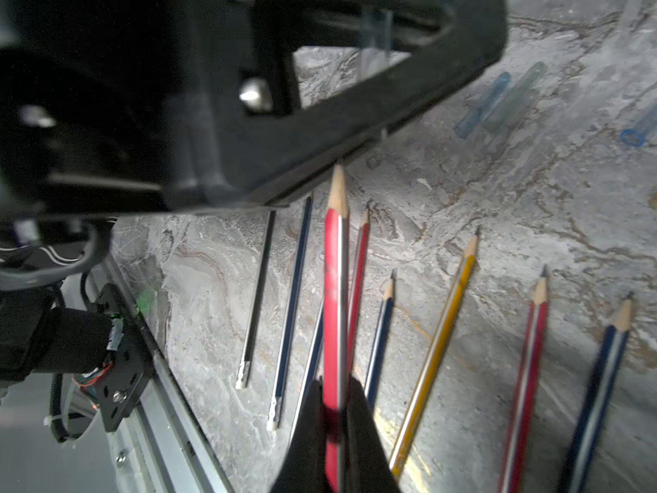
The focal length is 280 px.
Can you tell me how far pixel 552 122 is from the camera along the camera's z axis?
160 millimetres

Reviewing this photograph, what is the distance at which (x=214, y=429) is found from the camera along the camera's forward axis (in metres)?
0.231

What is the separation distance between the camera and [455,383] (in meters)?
0.146

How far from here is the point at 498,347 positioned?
0.140 metres

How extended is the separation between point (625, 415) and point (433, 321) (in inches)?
3.29

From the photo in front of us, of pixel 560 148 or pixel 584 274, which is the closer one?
pixel 584 274

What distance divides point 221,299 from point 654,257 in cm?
30.6

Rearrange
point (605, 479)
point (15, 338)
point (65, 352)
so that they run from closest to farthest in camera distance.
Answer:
point (605, 479) < point (15, 338) < point (65, 352)

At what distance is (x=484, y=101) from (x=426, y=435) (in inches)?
8.07

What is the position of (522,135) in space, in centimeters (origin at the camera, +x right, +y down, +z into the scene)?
(12.4, -6.6, 16.8)

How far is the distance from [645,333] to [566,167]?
85 mm

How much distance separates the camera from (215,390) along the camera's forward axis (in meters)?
0.245

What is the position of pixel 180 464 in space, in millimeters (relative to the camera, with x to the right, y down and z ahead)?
(-122, 168, 238)

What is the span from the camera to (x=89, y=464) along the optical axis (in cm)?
30.0

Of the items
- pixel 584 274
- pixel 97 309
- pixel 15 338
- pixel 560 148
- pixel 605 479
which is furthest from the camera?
pixel 97 309

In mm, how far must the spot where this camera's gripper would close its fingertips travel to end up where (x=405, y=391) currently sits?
79

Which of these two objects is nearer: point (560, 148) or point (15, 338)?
point (560, 148)

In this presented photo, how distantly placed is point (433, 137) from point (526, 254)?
10.5 centimetres

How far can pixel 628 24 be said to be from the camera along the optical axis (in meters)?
0.154

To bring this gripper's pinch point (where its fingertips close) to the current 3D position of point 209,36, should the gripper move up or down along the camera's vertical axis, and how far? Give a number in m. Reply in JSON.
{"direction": "up", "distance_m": 0.088}

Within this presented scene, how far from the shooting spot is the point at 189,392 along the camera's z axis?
0.860 feet

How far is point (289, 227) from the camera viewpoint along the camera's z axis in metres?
0.261

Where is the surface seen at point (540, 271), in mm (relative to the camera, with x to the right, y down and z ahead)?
(112, 12, 140)

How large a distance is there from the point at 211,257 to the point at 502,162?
0.289 m

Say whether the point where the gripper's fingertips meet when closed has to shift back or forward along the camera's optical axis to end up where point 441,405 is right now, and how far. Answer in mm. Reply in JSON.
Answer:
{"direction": "forward", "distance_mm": 50}

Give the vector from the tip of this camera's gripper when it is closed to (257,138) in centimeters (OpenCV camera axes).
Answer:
(-2.0, -7.0, -3.8)

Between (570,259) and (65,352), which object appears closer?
(570,259)
